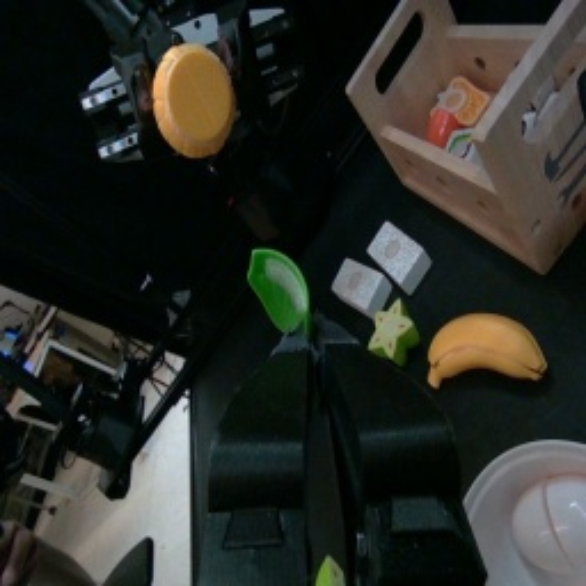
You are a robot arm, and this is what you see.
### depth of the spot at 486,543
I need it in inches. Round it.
9 inches

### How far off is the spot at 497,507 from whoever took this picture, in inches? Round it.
9 inches

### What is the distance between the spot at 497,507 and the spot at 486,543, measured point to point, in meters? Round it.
0.02 meters

